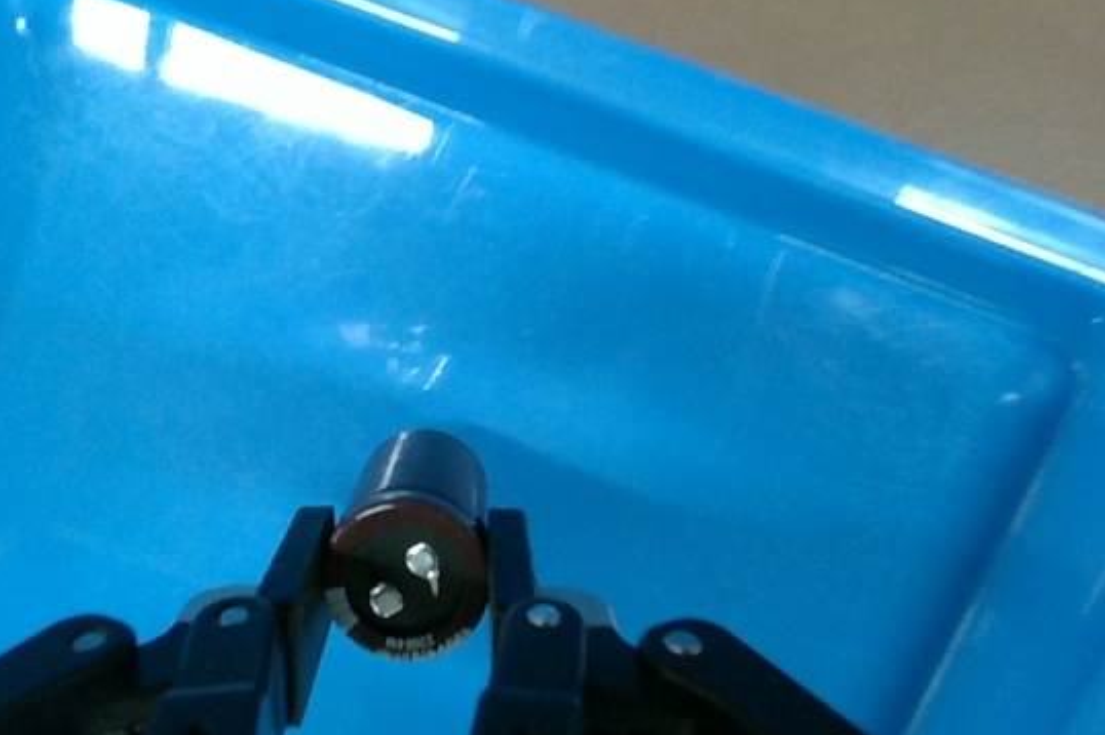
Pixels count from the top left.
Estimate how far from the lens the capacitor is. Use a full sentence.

The range from the camera to the capacitor is 152 mm.

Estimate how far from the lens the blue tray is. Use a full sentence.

The range from the camera to the blue tray is 200 mm.

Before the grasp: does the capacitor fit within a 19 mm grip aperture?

No.

